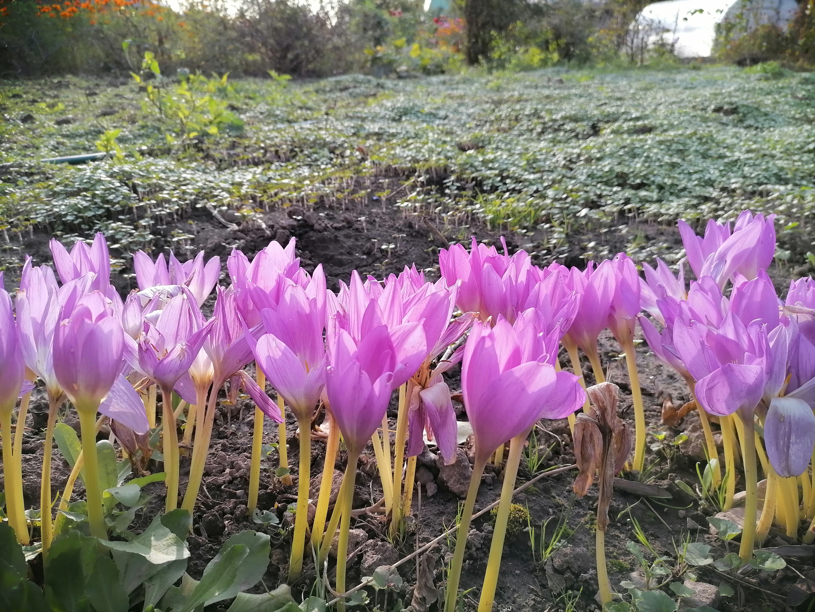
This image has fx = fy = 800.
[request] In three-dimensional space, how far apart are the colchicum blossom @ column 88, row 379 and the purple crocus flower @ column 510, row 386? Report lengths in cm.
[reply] About 20.1 cm.
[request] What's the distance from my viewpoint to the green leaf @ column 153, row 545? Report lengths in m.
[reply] Roughly 0.412 m.
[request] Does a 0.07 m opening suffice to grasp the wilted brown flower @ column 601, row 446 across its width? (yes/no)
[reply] Yes
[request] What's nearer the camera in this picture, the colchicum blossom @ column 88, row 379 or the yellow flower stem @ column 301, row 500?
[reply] The colchicum blossom is in front.
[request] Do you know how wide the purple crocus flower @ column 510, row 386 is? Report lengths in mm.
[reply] Around 55 mm, I'd say.
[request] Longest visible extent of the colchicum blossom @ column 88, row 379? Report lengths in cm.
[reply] Maybe 11.5 cm.
